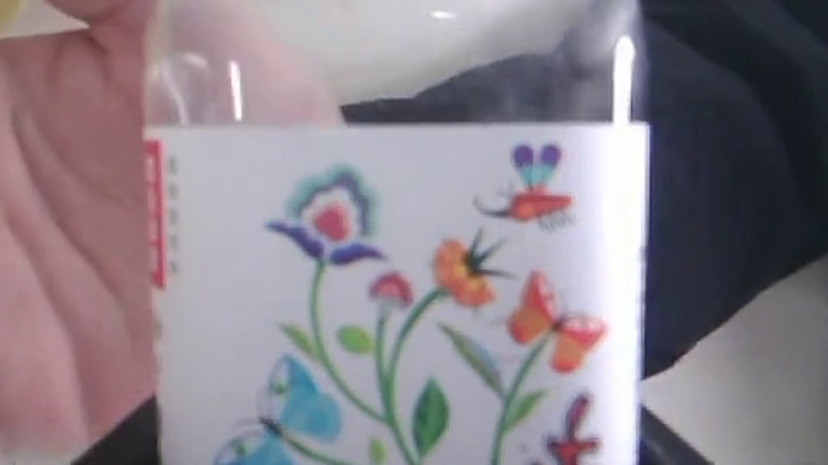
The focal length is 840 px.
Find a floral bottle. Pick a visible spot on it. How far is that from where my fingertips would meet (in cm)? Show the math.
Where the fingertips would meet: pixel (408, 459), depth ≈ 12.0 cm
Floral bottle: pixel (396, 127), depth ≈ 8.3 cm
Ahead = object depth - fingertip depth = 8.3 - 12.0 = -3.7 cm
Right of the fingertips ≈ -0.2 cm
Down from the fingertips ≈ -4.2 cm
Total distance = √(ahead² + right² + down²) = √((-3.7)² + (-0.2)² + (-4.2)²) = 5.6 cm
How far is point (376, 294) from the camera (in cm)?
8.4
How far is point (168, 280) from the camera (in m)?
0.090
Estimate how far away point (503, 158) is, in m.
0.083
